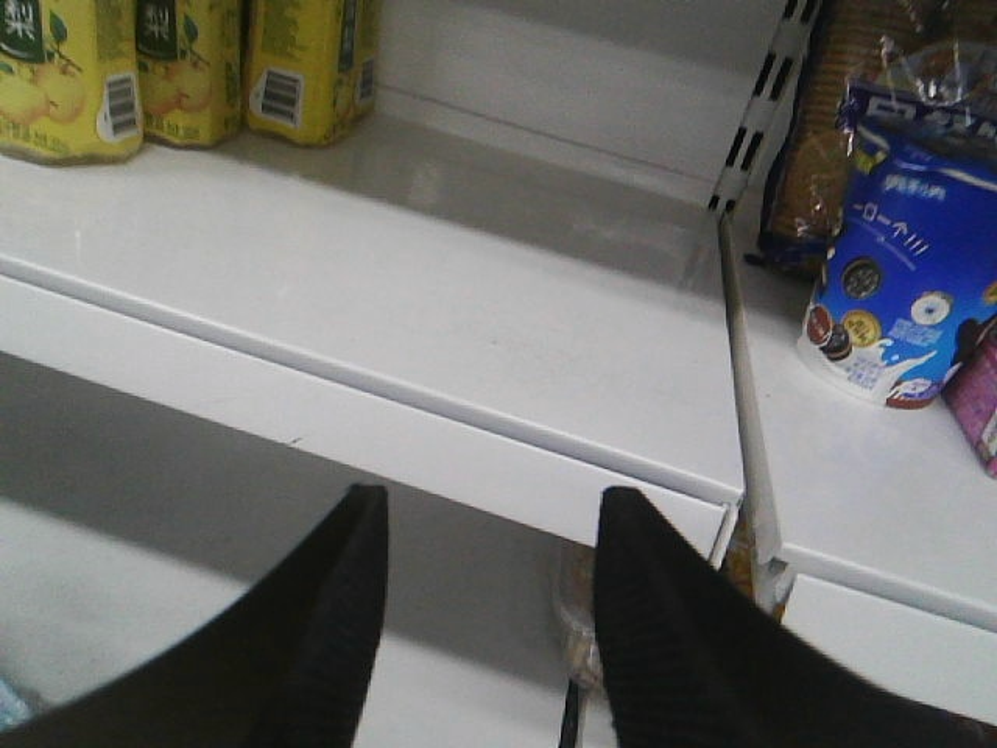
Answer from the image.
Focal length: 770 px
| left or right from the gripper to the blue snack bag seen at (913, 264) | Right |
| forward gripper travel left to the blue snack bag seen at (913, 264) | 204 mm |
